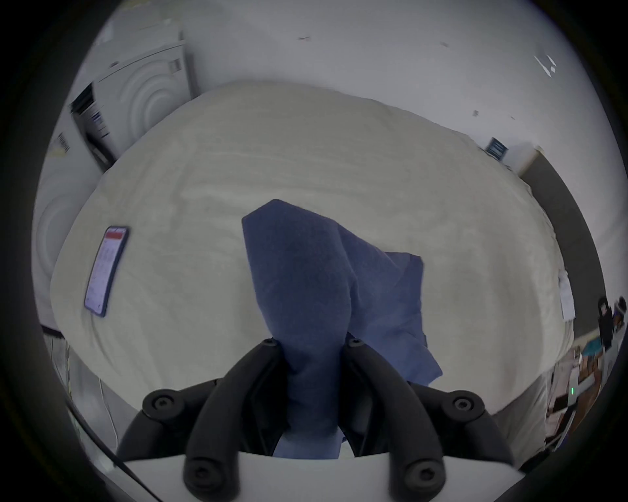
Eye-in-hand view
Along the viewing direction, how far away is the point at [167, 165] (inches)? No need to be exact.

Around 12in.

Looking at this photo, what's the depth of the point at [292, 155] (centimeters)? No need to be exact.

The depth is 34cm.

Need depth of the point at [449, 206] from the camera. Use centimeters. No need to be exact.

That's 34cm.

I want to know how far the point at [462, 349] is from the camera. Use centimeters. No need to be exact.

Roughly 21cm.

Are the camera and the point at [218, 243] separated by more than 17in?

Nope

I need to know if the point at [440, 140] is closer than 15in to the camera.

Nope

